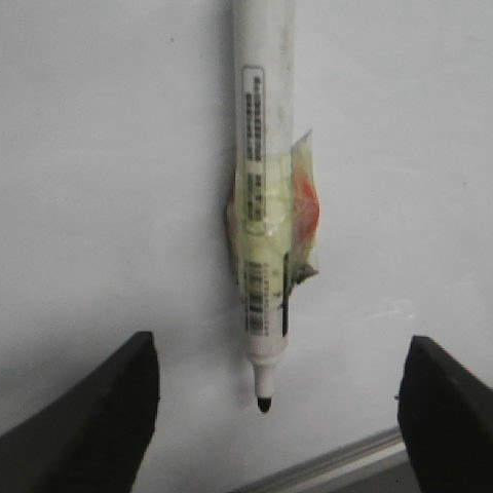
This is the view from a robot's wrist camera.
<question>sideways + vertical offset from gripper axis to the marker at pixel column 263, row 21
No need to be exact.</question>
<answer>3mm to the left and 75mm up</answer>
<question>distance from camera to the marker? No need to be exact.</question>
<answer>122mm</answer>
